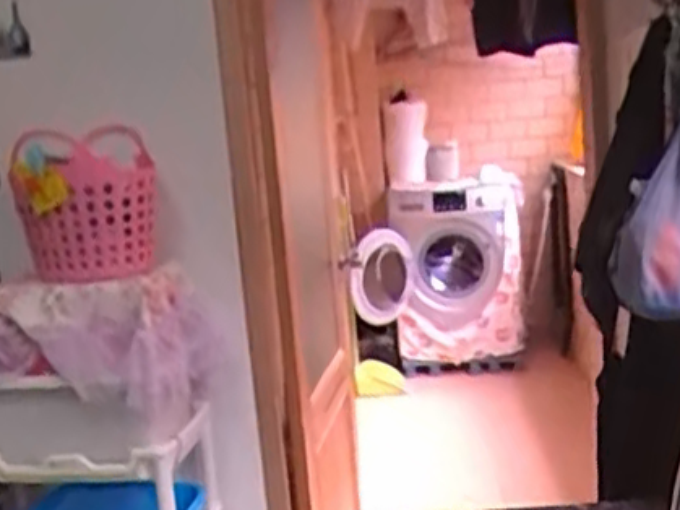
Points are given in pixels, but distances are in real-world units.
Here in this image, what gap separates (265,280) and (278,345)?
0.15 meters

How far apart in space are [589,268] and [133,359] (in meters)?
0.79

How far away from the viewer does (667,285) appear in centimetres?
113.5

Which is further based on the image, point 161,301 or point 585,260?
point 161,301

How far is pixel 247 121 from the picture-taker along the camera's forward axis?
186.7cm

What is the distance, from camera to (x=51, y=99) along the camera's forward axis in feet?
6.03

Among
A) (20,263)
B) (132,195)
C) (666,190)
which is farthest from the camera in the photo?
(20,263)

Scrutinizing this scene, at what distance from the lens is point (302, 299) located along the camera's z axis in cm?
251.8

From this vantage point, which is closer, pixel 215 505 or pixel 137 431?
pixel 137 431

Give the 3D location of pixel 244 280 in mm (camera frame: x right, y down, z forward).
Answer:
(-197, 52, 1931)

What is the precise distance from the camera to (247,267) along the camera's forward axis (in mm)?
1924

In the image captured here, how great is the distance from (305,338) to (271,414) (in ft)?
1.70

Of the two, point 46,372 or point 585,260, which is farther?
point 46,372

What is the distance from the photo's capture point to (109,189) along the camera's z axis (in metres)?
1.65

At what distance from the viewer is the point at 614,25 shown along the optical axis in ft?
4.60

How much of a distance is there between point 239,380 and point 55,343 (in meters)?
0.45

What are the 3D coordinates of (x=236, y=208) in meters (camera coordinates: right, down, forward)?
(-0.211, -0.094, 1.900)

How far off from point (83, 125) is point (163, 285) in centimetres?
36.9

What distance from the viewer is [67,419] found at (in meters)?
1.75

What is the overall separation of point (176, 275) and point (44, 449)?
1.330 ft

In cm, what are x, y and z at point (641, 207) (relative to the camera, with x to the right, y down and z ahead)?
(43.6, -6.9, 134.0)

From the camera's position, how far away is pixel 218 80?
1.85 metres

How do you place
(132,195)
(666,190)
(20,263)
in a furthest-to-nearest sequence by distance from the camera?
(20,263) → (132,195) → (666,190)
